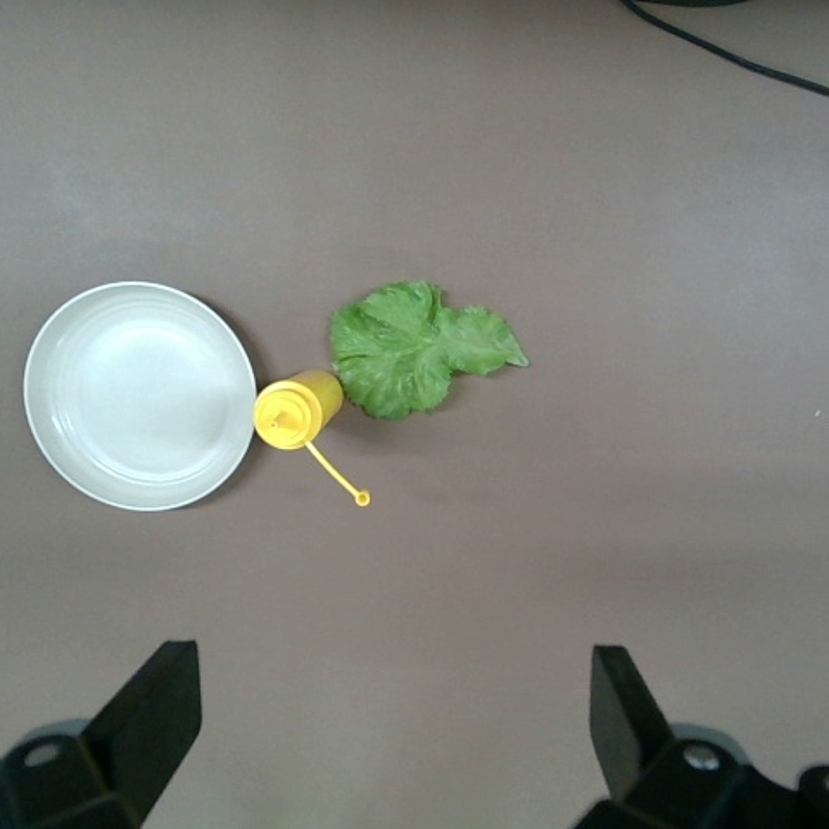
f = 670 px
Is moving up or moving down in the wrist cam view what aims the gripper at the yellow squeeze bottle?
=> Up
how much left or right till im lined up with the green lettuce leaf
=> 2.4cm to the left
Does reaching the yellow squeeze bottle mean moving the hand left or right?
=> Left
Along the approach vector, what's the offset from the TCP to the green lettuce leaf?
=> 42.9cm
